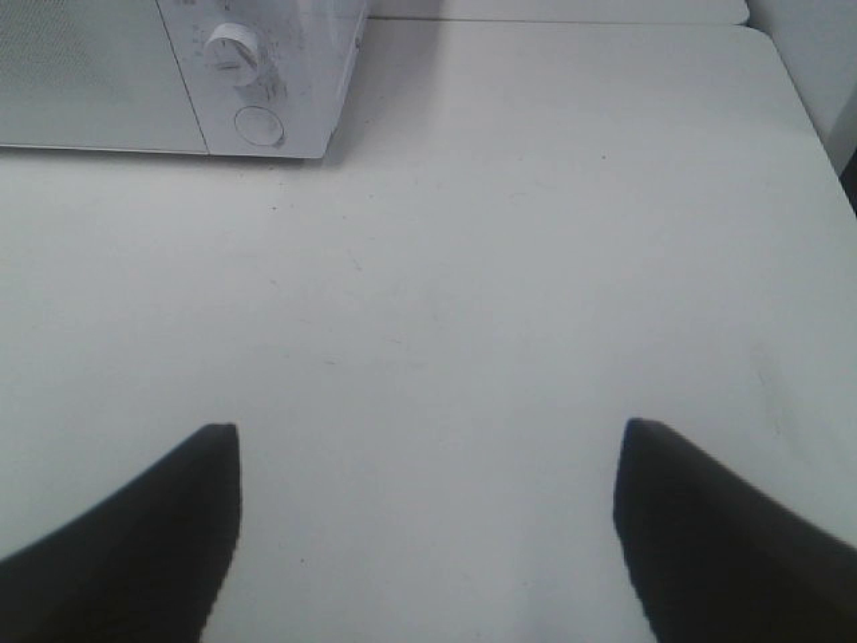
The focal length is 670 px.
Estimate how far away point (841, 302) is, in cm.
45.2
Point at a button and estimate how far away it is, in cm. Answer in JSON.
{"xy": [257, 123], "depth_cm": 50.5}
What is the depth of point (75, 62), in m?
0.48
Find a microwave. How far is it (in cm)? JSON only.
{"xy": [185, 77], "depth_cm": 47.9}
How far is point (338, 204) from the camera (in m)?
0.52
